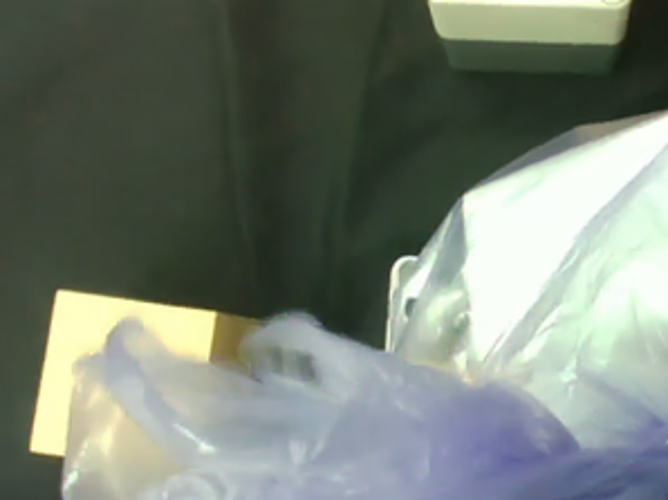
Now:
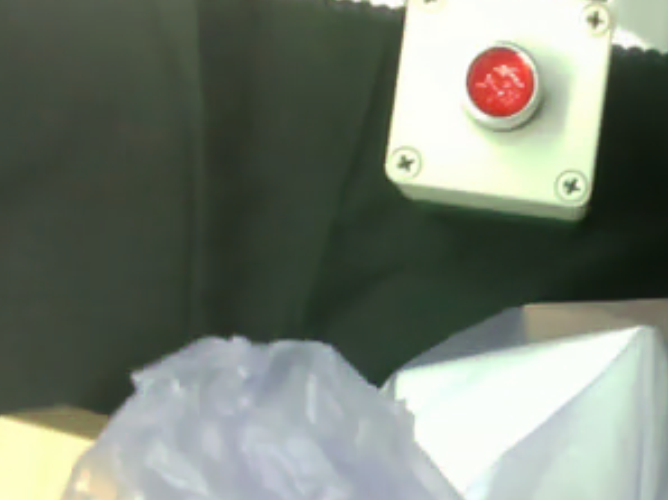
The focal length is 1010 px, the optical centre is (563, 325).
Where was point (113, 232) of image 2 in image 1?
[148, 120]
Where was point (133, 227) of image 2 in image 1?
[167, 114]
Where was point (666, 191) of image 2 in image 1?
out of view
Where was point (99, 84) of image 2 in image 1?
out of view
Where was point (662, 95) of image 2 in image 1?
out of view
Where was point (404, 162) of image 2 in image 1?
out of view
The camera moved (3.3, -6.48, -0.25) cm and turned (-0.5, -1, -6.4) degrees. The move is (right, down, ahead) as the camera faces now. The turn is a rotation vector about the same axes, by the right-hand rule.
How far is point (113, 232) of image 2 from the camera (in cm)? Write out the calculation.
In image 1: (148, 120)
Lens distortion: small
Without the rotation = (148, 120) rotated by (0.5, 1, 6.4) degrees = (193, 68)
Shift in y = 68 − 232 = -164 px
Pixels from centre = 68 − 325 = -257 px
Depth = (focal length × move down − pixels from centre × move ahead) / shift = (1010 × (-6.48) − (-257) × (-0.25)) / (-164) = (-6544.8 − 64.25) / (-164) = -6609.05 / (-164) = 40.3 cm
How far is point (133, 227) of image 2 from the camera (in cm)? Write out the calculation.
In image 1: (167, 114)
Lens distortion: small
Without the rotation = (167, 114) rotated by (0.5, 1, 6.4) degrees = (213, 64)
Shift in y = 64 − 227 = -163 px
Pixels from centre = 64 − 325 = -261 px
Depth = (focal length × move down − pixels from centre × move ahead) / shift = (1010 × (-6.48) − (-261) × (-0.25)) / (-163) = (-6544.8 − 65.25) / (-163) = -6610.05 / (-163) = 40.6 cm
